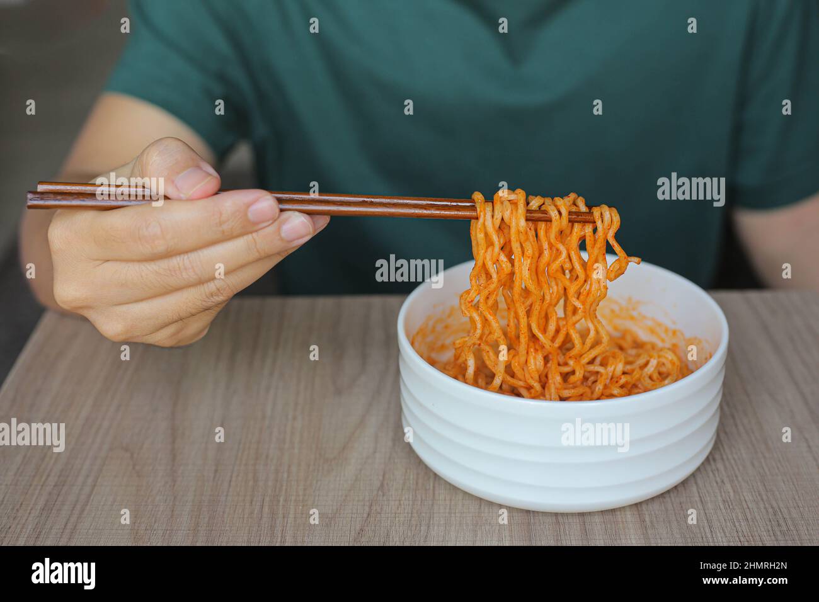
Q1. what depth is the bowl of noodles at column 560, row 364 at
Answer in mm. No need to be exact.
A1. About 538 mm.

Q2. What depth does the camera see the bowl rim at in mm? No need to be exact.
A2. About 448 mm.

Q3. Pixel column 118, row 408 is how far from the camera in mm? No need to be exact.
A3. About 556 mm.

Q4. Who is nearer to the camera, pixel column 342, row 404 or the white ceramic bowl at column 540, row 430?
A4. The white ceramic bowl at column 540, row 430.

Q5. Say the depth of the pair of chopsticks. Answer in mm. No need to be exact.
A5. About 492 mm.

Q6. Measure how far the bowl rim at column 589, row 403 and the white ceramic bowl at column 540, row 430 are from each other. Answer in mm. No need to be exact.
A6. About 22 mm.

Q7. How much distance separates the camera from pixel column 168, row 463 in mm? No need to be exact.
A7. About 517 mm.

